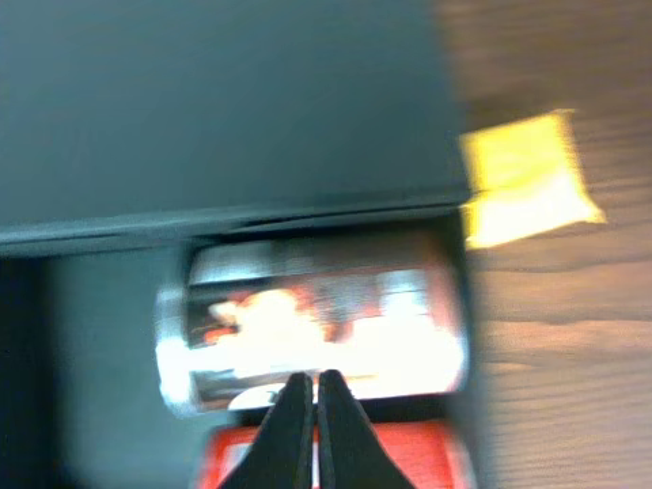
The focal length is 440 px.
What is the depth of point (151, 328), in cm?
22.0
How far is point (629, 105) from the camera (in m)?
0.217
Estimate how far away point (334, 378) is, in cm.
8.7
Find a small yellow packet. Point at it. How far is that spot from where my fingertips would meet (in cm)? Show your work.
Where the fingertips would meet: at (308, 404), depth ≈ 9.5 cm
Small yellow packet: at (529, 201), depth ≈ 19.4 cm
Forward = object depth - fingertip depth = 19.4 - 9.5 = 9.9 cm
Right of the fingertips ≈ 9.7 cm
Down from the fingertips ≈ -5.3 cm
Distance = √(forward² + right² + down²) = √(9.9² + 9.7² + (-5.3)²) = 14.8 cm
